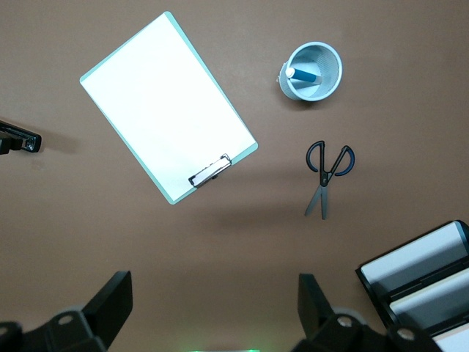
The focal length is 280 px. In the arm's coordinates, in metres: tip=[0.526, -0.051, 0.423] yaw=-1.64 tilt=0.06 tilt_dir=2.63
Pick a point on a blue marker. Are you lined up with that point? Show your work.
Blue marker: pixel (306, 75)
Where the gripper would land: (234, 171)
Offset right in the image ≈ 0.125 m
Offset up in the image ≈ 0.173 m
Image right, in the arm's axes = (cos(yaw), sin(yaw)) = (cos(-1.64), sin(-1.64)) = (-0.069, -0.998)
Image up, in the arm's axes = (-sin(yaw), cos(yaw)) = (0.998, -0.069)
Move = offset right * image right + offset up * image up = 0.125 * (-0.069, -0.998) + 0.173 * (0.998, -0.069) = (0.164, -0.137) m
Goal = tip + move = (0.526, -0.051) + (0.164, -0.137) = (0.690, -0.188) m
Length of the move = sqrt(0.164^2 + (-0.137)^2) = 0.214 m
Lined up (within 0.02 m)? 0.214 >= 0.02, so no
